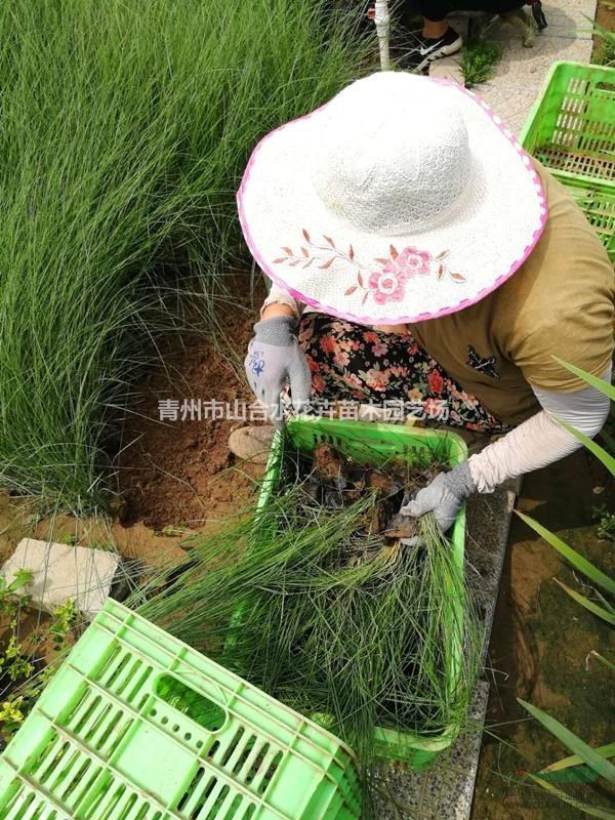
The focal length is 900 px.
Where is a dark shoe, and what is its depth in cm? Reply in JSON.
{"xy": [431, 49], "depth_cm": 216.0}
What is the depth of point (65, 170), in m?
1.554
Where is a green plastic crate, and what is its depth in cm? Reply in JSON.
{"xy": [379, 453], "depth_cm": 143.6}
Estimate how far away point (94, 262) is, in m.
1.493
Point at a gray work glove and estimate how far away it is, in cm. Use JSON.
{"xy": [277, 365], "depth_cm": 137.9}
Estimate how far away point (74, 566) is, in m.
1.423
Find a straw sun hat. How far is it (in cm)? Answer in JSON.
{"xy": [392, 201], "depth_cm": 104.6}
